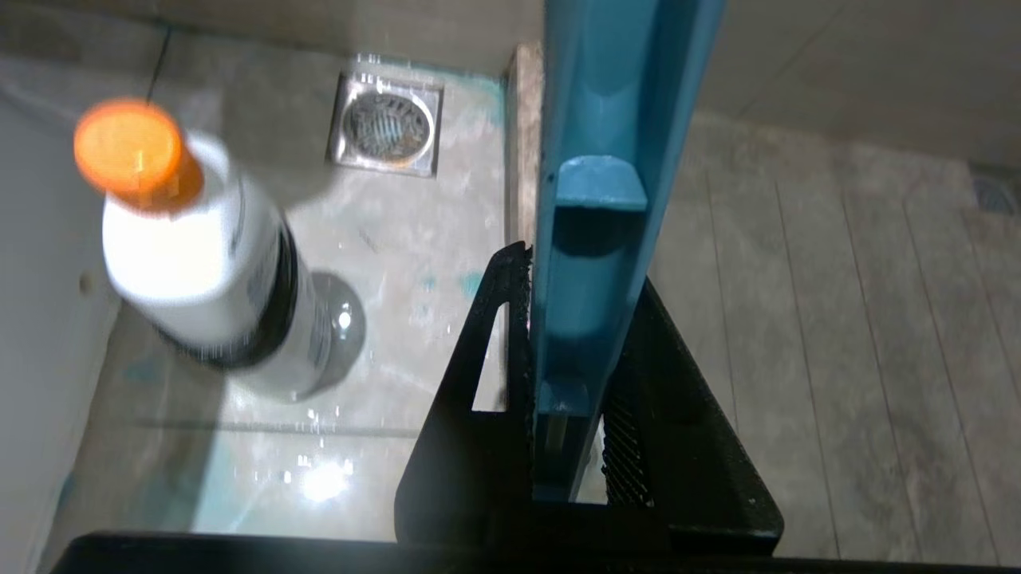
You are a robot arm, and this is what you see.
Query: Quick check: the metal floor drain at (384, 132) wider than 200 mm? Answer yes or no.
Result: no
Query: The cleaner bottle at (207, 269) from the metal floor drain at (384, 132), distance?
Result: 310 mm
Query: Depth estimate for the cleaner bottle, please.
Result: 195 mm
